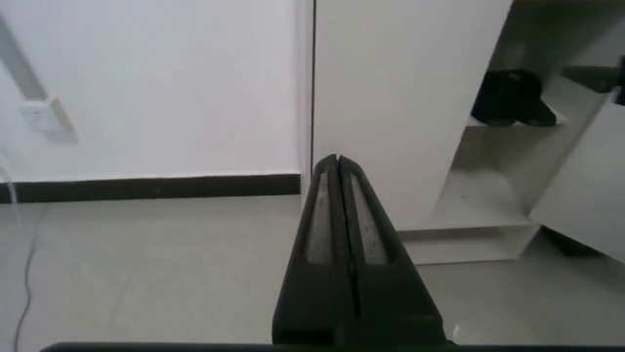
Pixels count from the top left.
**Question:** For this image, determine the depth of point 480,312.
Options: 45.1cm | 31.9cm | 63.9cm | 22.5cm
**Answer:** 63.9cm

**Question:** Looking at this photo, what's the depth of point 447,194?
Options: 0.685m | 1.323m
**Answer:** 0.685m

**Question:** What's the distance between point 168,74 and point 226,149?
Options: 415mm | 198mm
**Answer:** 198mm

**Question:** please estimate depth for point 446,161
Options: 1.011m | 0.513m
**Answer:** 0.513m

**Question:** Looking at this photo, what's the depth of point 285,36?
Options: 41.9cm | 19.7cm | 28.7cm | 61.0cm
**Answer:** 61.0cm

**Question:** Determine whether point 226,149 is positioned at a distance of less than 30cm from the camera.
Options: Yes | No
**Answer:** No

